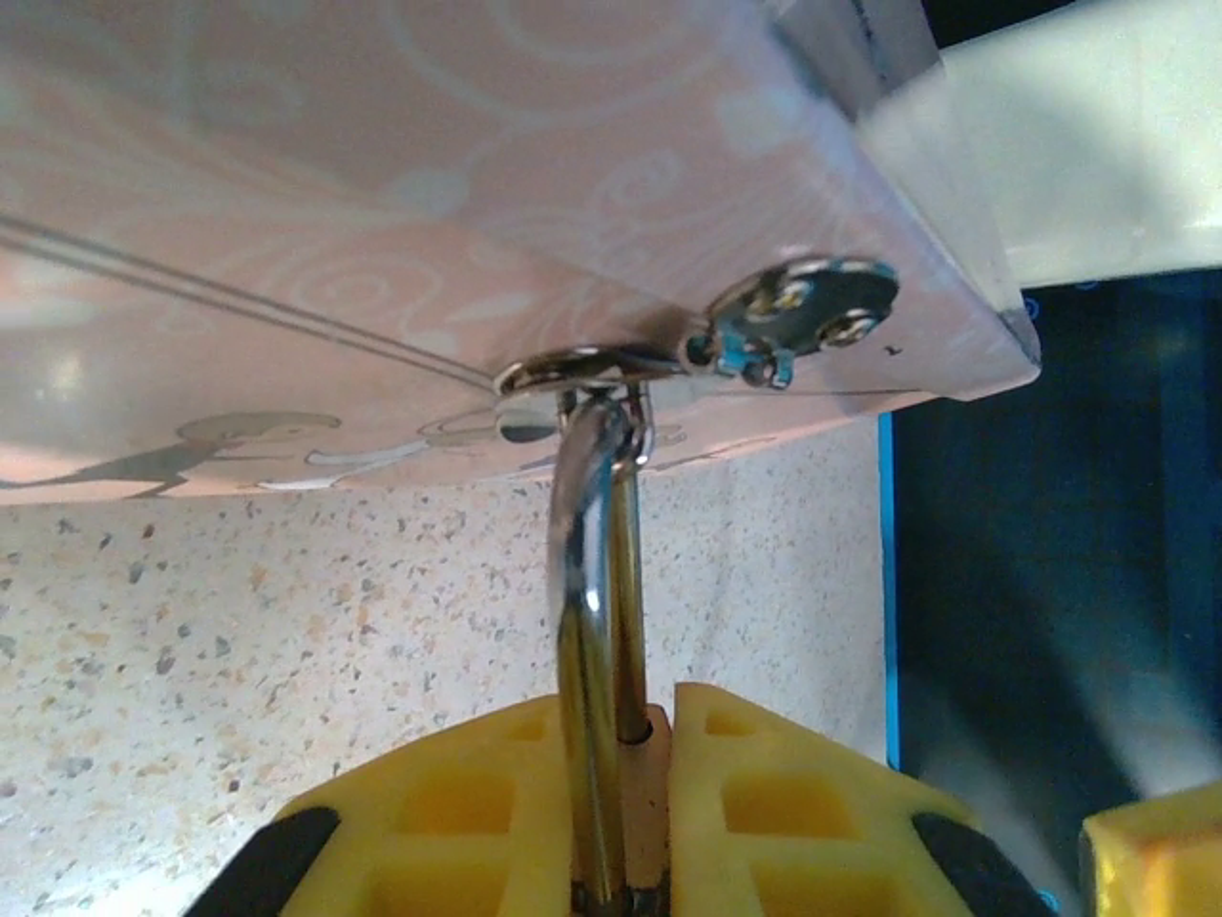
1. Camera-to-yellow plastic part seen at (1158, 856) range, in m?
0.119 m
